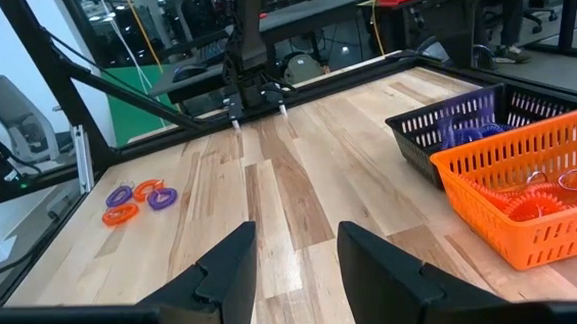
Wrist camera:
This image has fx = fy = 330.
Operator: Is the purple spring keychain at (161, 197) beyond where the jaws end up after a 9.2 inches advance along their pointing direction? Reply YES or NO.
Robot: YES
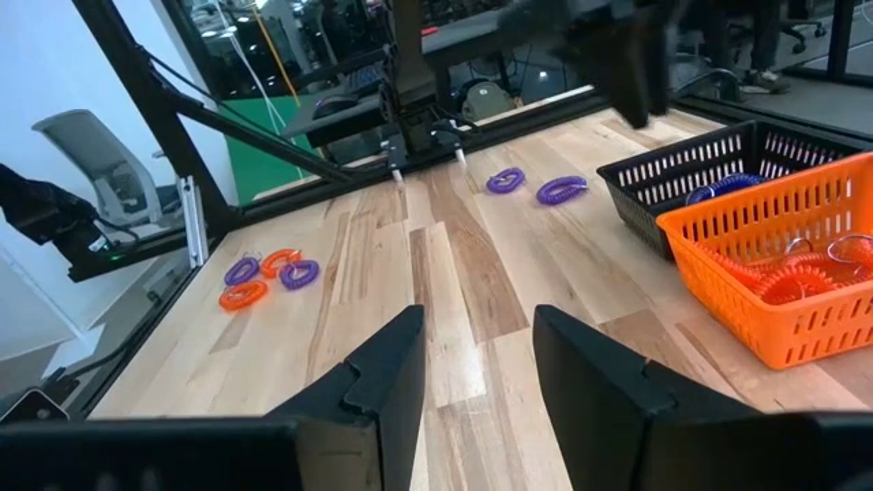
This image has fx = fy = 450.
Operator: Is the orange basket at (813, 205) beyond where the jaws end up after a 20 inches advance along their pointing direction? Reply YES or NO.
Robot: NO
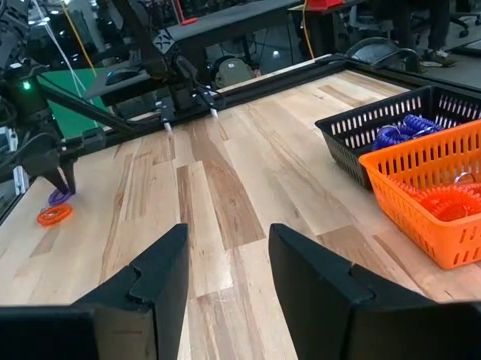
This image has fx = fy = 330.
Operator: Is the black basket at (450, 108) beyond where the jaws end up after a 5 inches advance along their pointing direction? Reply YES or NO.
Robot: YES
